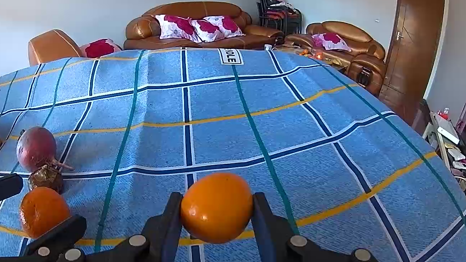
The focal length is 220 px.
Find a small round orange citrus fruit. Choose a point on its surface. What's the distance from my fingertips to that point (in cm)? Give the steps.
Where the fingertips would meet: pixel (217, 202), depth ≈ 12.9 cm
Small round orange citrus fruit: pixel (217, 202), depth ≈ 9.9 cm
Ahead = object depth − fingertip depth = 9.9 − 12.9 = -3.0 cm
Right of the fingertips ≈ 0.0 cm
Down from the fingertips ≈ -0.8 cm
Straight-line distance = √(ahead² + right² + down²) = √((-3.0)² + 0.0² + (-0.8)²) = 3.1 cm
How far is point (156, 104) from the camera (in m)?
0.300
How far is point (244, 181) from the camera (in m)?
0.112
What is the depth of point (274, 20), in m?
3.253
